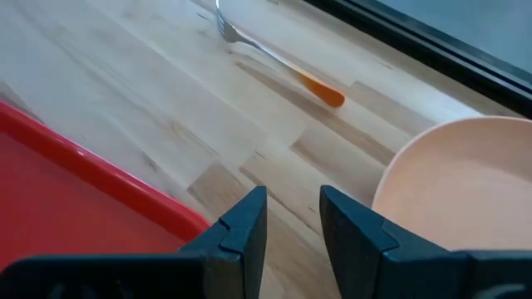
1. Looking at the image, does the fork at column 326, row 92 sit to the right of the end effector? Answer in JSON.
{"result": true}
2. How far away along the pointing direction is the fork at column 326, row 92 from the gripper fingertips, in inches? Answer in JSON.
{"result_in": 7.1}
